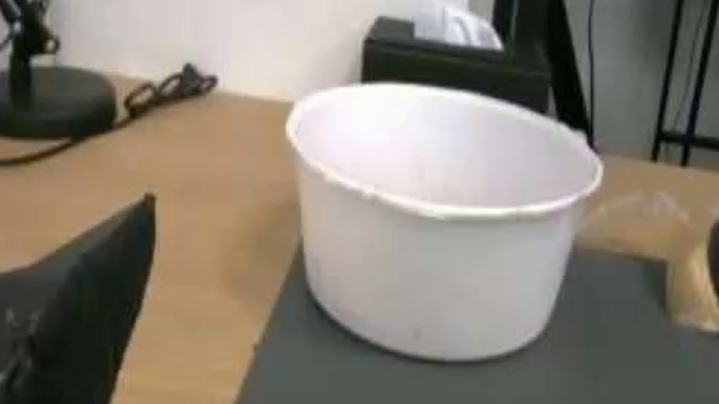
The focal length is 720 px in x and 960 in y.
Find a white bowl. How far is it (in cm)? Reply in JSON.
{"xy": [485, 168], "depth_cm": 60.7}
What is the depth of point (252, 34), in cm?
89.6
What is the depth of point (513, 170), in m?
0.592
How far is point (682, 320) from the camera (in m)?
0.549
